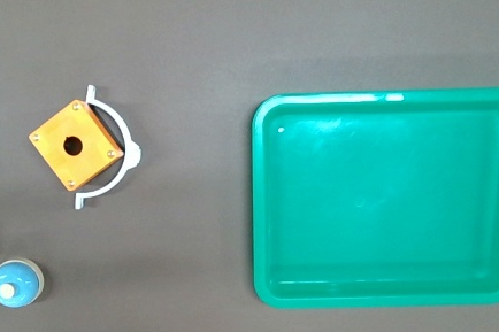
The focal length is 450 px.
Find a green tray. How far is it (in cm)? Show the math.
Location: (391, 110)
Edges: (393, 91), (398, 305)
Size in the image = √((398 − 393)² + (305 − 91)²) = 214 px
True size ≈ 26.2 cm
Depth = focal length × true size / size in the image = 450 × 26.2 / 214 = 55.1 cm
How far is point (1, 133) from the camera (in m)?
0.561
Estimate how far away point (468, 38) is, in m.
0.523
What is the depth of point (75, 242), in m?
0.585
